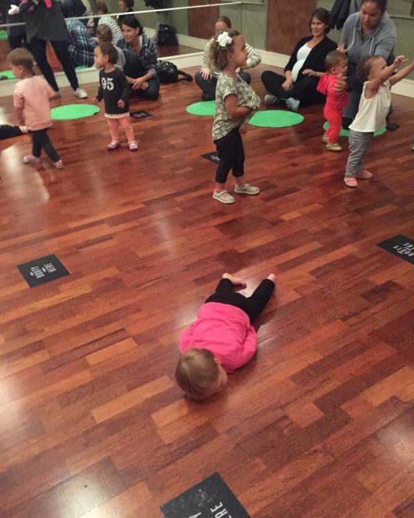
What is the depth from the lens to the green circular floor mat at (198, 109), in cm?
501.6
